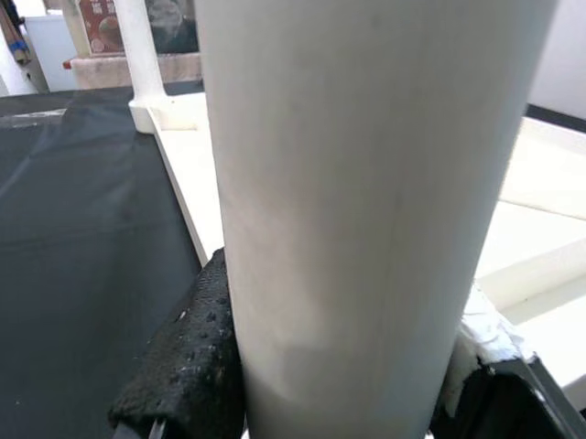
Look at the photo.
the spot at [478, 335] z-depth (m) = 0.06
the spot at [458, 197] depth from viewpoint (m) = 0.05
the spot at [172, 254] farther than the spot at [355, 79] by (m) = 0.23
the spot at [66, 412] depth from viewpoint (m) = 0.17
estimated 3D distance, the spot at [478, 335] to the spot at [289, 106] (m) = 0.05
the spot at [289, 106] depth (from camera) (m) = 0.05
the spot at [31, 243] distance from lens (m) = 0.29
